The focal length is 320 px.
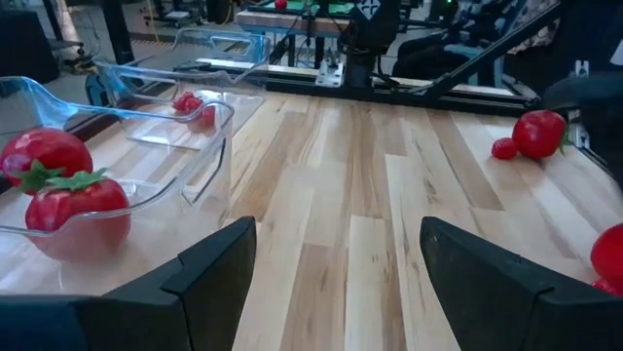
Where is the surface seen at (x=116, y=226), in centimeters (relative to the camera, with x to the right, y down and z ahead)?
(-13.6, 3.3, 21.6)

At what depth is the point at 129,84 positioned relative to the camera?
0.409m

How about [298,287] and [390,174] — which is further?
[390,174]

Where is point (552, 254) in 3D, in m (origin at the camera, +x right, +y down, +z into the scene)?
(0.232, 0.074, 0.302)

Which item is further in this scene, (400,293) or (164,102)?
(164,102)

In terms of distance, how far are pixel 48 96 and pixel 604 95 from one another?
0.492 metres

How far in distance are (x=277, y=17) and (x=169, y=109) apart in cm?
119.2

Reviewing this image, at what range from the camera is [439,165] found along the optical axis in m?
0.427

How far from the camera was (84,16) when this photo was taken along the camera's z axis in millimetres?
3928

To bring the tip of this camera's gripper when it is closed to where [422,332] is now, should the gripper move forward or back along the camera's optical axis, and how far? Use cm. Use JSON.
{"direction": "forward", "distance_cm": 12.0}

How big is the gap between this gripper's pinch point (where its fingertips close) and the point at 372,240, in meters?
0.204

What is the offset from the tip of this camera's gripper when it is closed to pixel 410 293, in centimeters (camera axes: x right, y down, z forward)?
(6.9, 7.5, 14.7)

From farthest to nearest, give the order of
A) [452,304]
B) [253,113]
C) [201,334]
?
[253,113] > [452,304] > [201,334]

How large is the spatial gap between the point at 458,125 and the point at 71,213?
0.545 meters

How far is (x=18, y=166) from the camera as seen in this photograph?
284mm

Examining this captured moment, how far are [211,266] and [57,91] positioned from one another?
11.858 feet

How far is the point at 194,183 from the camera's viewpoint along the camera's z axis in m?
0.226

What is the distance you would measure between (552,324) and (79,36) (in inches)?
184.48

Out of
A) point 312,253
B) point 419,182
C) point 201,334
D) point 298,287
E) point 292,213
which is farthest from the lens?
point 419,182

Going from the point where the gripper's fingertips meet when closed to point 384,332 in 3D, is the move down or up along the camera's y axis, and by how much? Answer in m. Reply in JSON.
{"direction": "down", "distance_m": 0.093}

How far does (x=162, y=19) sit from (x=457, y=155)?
5158 millimetres

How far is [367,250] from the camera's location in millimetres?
293

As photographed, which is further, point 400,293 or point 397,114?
point 397,114

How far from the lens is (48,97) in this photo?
32.1cm

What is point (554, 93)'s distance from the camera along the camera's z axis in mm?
251

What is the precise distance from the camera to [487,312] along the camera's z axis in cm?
7.3

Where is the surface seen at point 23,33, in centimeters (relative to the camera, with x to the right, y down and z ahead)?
(-249.9, -124.8, 269.8)
